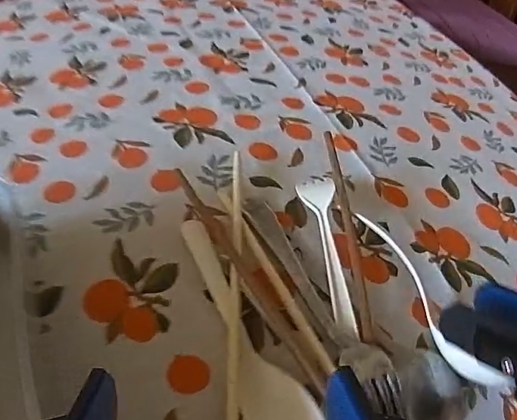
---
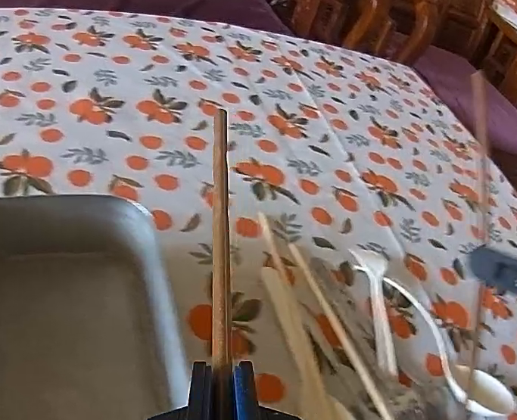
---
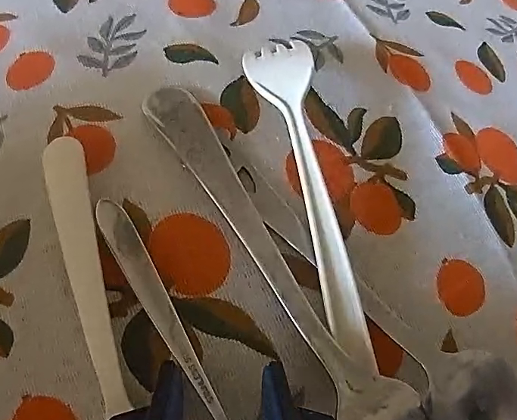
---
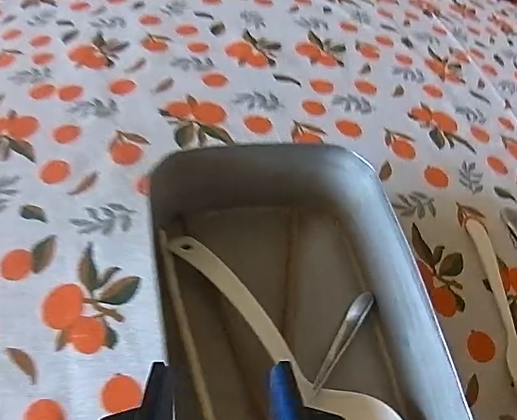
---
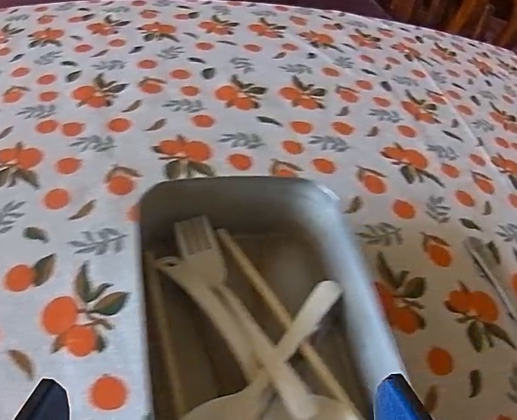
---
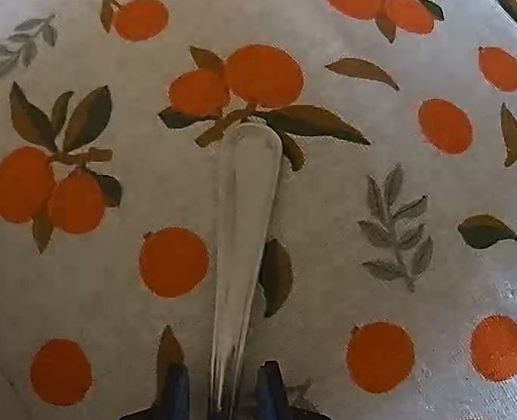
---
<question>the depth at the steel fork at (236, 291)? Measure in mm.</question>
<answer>It's roughly 132 mm from the lens.</answer>
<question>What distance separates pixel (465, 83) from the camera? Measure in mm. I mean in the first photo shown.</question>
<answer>Close to 500 mm.</answer>
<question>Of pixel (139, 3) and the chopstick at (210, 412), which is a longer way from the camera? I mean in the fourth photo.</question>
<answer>Pixel (139, 3) sits farther back.</answer>
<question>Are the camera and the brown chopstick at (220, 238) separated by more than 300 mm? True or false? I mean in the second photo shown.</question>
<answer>False.</answer>
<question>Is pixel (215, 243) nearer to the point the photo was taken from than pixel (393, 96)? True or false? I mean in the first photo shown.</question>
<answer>True.</answer>
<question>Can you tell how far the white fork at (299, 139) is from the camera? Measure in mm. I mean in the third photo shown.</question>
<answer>150 mm or so.</answer>
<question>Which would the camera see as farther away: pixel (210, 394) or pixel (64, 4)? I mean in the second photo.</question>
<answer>Pixel (64, 4) is further away.</answer>
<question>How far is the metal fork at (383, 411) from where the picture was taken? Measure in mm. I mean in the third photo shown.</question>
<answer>115 mm or so.</answer>
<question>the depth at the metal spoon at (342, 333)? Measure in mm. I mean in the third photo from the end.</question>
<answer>Maybe 246 mm.</answer>
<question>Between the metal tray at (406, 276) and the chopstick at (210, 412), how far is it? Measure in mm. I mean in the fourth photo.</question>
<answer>Around 116 mm.</answer>
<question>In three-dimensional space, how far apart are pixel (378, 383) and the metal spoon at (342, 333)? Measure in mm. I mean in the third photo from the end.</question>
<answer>roughly 34 mm</answer>
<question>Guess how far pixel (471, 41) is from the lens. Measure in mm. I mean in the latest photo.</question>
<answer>Somewhere near 163 mm.</answer>
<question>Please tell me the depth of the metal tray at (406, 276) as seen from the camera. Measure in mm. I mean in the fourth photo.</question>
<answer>Approximately 221 mm.</answer>
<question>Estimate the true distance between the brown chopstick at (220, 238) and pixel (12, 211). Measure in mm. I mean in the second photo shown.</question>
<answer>approx 160 mm</answer>
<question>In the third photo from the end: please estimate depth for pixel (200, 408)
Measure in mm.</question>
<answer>Its depth is about 205 mm.</answer>
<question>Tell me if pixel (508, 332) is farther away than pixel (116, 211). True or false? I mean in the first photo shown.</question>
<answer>False.</answer>
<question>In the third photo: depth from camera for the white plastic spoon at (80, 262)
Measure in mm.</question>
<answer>About 132 mm from the camera.</answer>
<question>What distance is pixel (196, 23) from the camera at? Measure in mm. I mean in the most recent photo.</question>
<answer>About 162 mm from the camera.</answer>
